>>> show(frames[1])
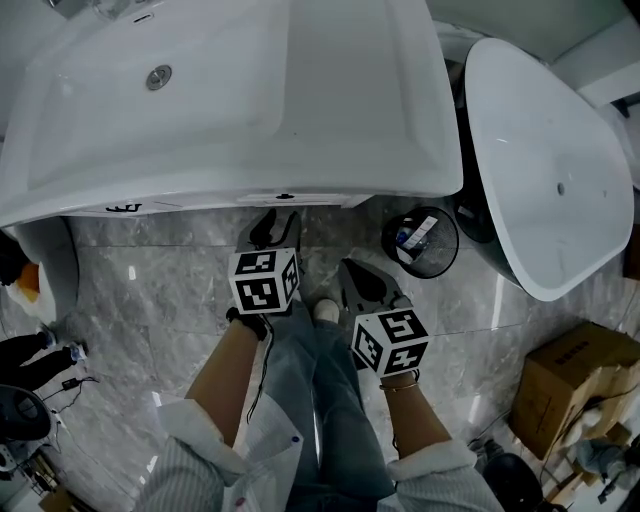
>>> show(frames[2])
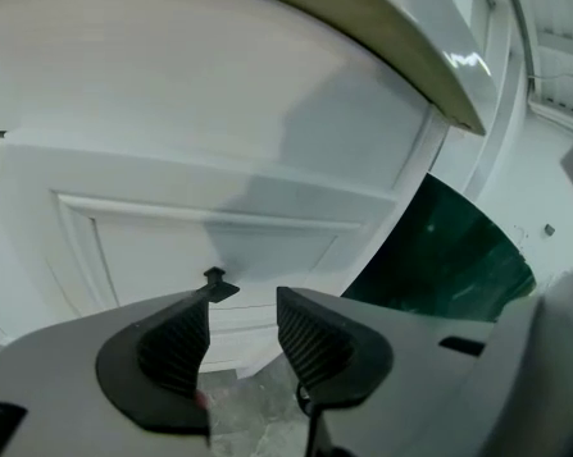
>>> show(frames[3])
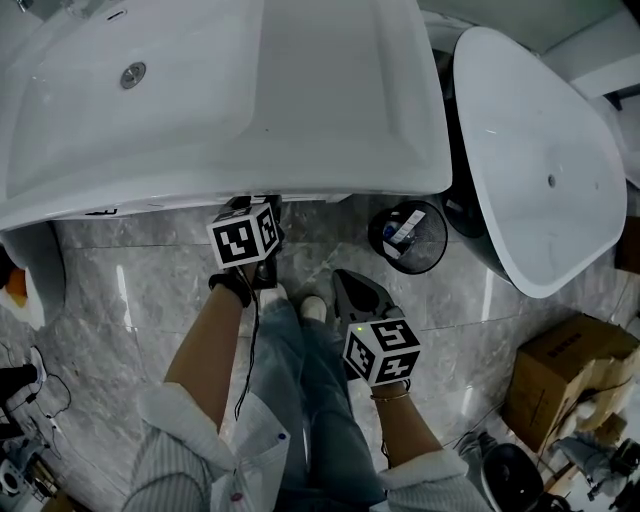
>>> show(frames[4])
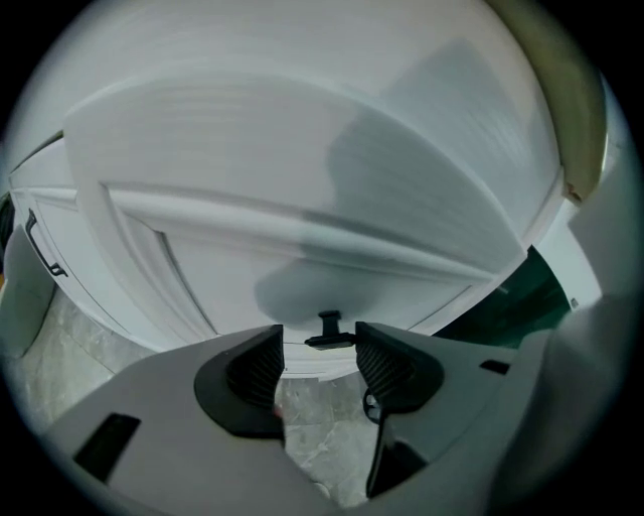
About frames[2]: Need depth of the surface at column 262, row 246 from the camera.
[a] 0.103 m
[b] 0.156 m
[b] 0.156 m
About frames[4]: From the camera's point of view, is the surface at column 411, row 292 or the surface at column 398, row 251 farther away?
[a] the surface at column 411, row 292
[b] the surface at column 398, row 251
[a] the surface at column 411, row 292
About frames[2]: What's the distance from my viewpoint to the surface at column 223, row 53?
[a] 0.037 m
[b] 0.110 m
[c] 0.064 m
[c] 0.064 m
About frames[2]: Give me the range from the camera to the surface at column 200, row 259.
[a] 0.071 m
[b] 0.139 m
[b] 0.139 m
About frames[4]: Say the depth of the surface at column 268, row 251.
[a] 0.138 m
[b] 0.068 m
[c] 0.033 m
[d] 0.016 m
[b] 0.068 m
